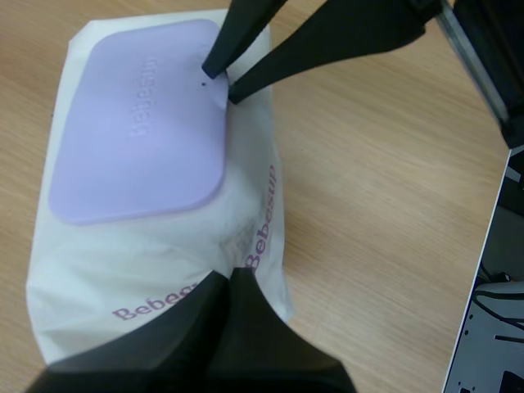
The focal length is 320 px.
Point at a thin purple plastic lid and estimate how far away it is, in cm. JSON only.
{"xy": [142, 151], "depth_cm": 11.5}
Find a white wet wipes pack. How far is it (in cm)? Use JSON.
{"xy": [160, 194], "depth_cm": 11.5}
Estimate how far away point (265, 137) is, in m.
0.14
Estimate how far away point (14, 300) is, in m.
0.19
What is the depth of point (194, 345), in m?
0.07
